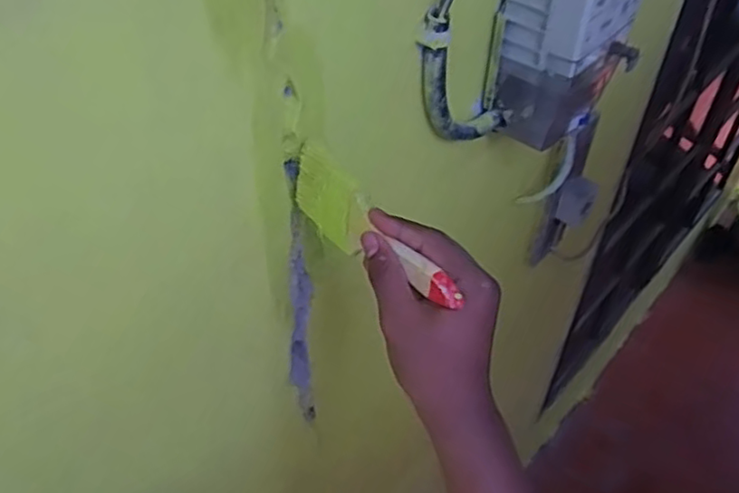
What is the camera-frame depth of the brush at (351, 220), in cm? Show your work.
Edge pixels: (299, 153), (456, 309)
True size parallel to the image plane ~ 15.5 cm
Size in pixels = sqrt((456 - 299)**2 + (309 - 153)**2) = 221 px
Focal length ~ 640 px
Depth = focal length * true size / size in pixels = 640 * 15.5 / 221 = 44.9 cm
